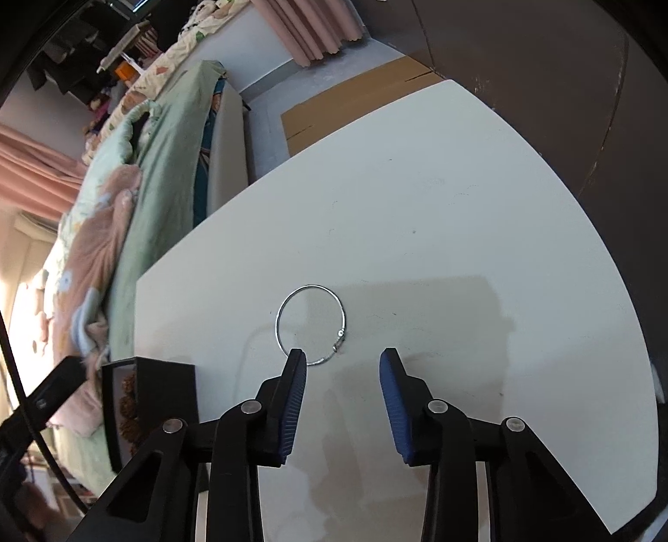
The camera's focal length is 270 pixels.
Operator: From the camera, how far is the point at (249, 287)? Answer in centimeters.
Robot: Approximately 19.3 centimeters.
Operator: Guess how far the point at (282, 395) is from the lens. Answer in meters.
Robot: Looks like 0.080 meters.
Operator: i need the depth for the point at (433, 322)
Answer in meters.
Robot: Around 0.128 meters.
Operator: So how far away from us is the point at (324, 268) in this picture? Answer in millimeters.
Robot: 169 millimeters.
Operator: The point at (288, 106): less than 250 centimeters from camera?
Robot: Yes
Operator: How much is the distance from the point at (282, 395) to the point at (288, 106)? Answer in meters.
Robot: Somewhere around 1.352 meters.
